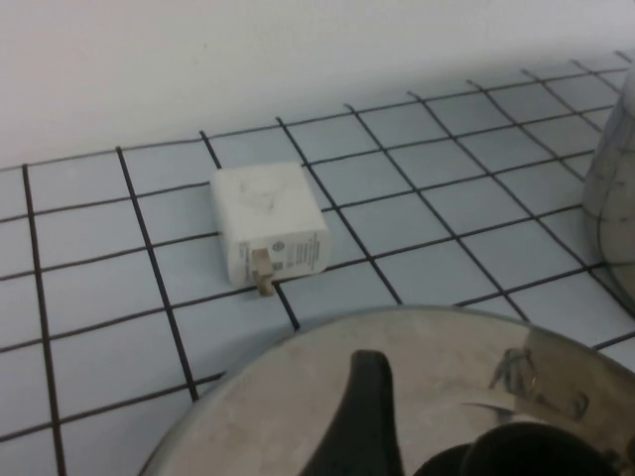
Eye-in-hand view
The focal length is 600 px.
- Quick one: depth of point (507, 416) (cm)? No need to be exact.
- Close to 22 centimetres.
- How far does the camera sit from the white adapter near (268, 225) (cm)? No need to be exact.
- Its depth is about 26 centimetres.
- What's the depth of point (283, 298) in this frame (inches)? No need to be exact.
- It's about 10 inches away.
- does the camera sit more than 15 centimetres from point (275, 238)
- yes
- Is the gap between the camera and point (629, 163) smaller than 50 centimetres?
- yes
